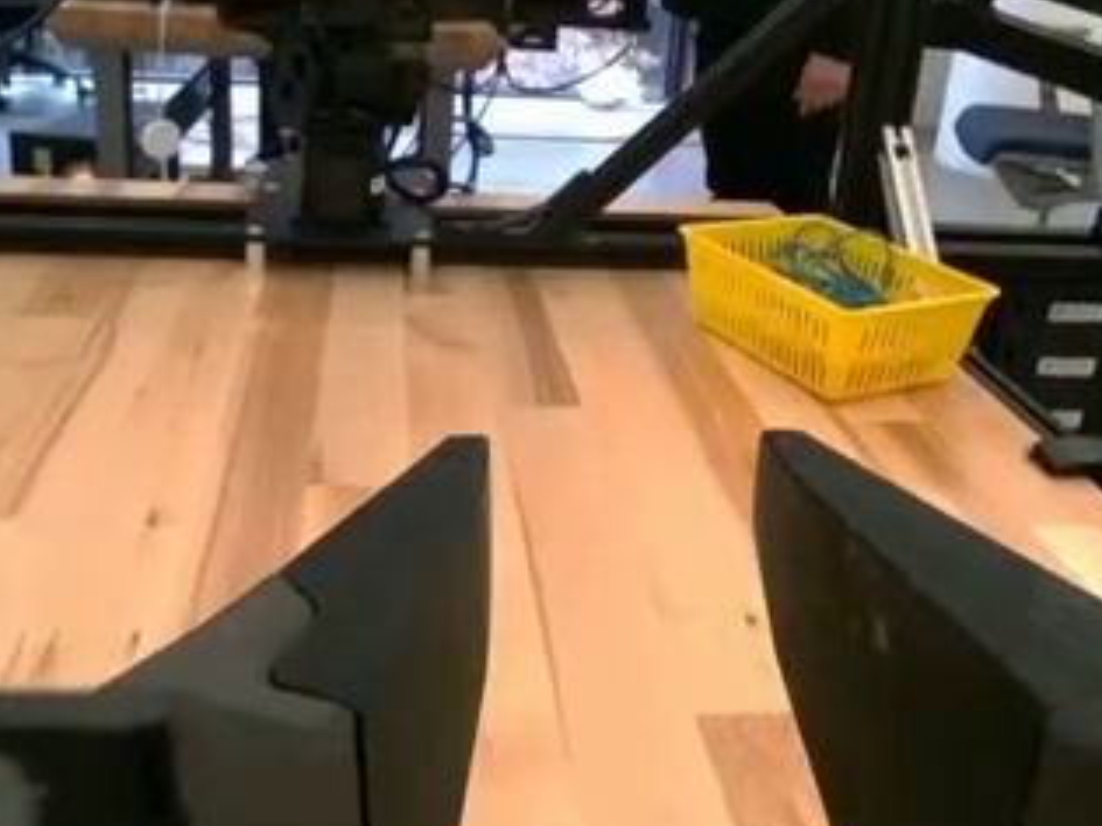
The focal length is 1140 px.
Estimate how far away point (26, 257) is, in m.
0.725
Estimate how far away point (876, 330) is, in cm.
58.0
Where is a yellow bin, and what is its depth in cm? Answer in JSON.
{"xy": [886, 348], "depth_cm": 59.0}
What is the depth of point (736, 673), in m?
0.384
